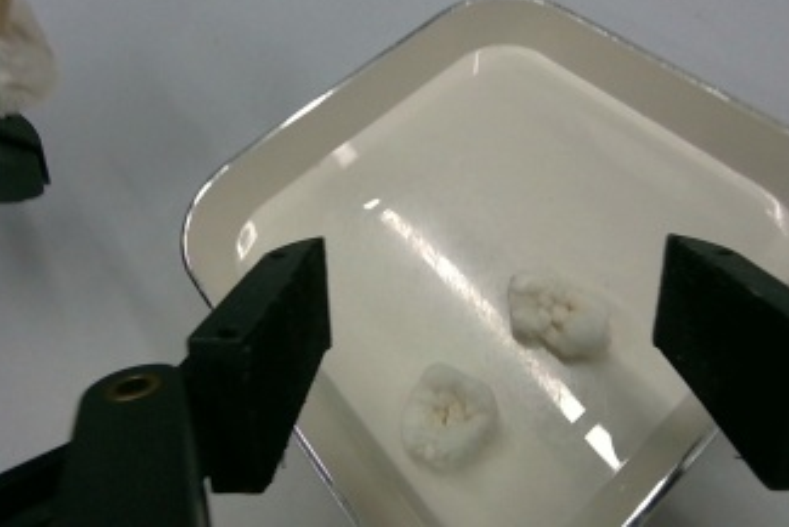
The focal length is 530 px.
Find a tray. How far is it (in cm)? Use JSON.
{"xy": [518, 146], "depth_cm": 17.7}
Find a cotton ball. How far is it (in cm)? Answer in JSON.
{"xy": [450, 411], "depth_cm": 12.5}
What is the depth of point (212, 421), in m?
0.07
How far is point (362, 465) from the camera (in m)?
0.13
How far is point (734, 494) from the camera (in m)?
0.12
